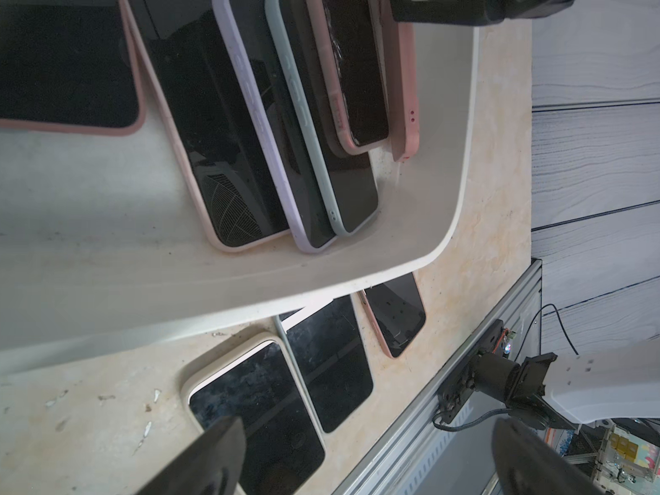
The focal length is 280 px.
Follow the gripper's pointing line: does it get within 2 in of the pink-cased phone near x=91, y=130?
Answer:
no
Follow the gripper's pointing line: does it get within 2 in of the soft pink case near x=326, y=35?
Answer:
no
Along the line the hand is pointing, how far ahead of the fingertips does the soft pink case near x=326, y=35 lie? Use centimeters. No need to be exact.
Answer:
approx. 16 cm
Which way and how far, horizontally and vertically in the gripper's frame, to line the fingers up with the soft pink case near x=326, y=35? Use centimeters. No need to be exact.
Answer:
left 2 cm / up 13 cm
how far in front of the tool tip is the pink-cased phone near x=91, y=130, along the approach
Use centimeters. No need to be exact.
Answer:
approx. 9 cm
